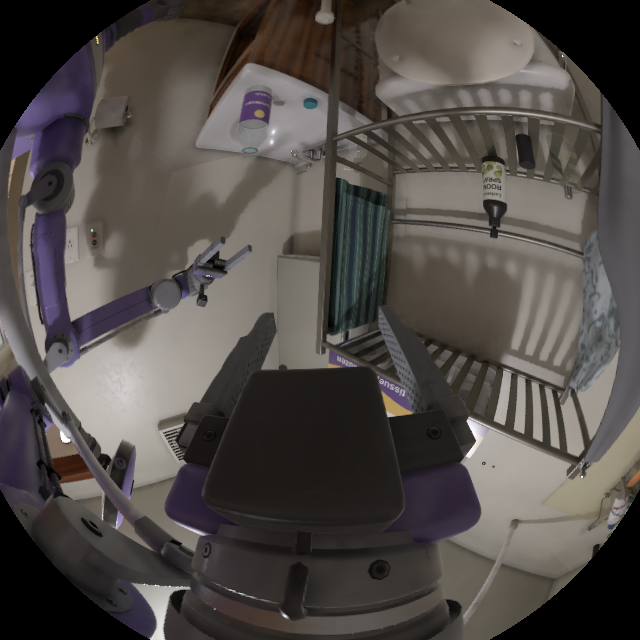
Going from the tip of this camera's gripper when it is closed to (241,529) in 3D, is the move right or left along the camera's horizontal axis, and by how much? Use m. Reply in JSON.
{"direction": "left", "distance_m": 0.021}

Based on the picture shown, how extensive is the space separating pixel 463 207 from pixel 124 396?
1.25m

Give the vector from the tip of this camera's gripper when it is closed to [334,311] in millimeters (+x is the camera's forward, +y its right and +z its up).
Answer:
(317, 27, 18)

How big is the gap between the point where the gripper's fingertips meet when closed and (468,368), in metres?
0.39

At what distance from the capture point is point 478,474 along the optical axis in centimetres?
44.1

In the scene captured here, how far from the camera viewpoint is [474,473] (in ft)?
1.48

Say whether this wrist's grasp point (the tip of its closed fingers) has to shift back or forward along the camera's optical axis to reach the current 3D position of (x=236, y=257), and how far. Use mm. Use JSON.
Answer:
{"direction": "forward", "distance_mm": 290}

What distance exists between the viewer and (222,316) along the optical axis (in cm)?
80.1

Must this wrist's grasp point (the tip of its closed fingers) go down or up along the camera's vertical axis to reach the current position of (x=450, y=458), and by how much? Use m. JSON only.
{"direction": "down", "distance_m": 0.037}

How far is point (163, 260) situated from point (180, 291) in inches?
8.94

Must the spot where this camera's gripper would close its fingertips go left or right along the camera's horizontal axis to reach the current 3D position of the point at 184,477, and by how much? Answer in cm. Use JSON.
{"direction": "left", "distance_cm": 4.2}

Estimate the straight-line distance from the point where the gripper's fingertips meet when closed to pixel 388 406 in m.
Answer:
0.29

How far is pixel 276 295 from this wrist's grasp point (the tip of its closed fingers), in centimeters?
80.9

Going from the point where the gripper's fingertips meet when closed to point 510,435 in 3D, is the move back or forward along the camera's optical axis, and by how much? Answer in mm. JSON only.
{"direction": "forward", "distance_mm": 22}

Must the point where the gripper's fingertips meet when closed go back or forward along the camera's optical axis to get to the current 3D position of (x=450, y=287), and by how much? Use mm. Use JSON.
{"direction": "forward", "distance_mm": 309}

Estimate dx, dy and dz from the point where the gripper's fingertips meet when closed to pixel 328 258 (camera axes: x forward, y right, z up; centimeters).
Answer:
(23.9, 1.1, 11.7)

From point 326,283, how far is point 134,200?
2.253ft

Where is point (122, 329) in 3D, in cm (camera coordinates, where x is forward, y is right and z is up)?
(42.5, -54.2, -2.6)

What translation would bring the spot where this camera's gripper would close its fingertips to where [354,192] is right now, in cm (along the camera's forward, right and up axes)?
(26.1, 7.2, 28.6)

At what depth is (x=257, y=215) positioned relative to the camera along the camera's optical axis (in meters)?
0.77
